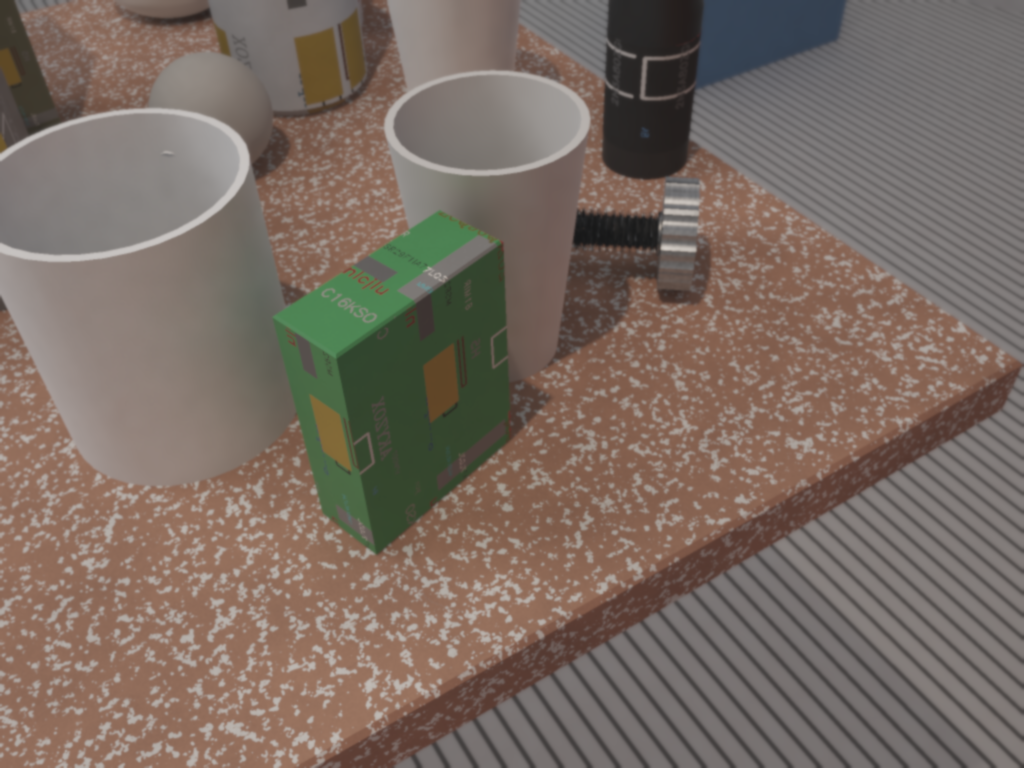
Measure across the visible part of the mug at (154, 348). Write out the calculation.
Physical size ≈ 13.5 cm
Opposite edges: (98, 114), (187, 483)
Size in pixels = √((187 - 98)² + (483 - 114)²) = 380 px
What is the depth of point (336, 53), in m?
0.535
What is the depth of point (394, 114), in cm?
34.5
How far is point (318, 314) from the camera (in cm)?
28.5
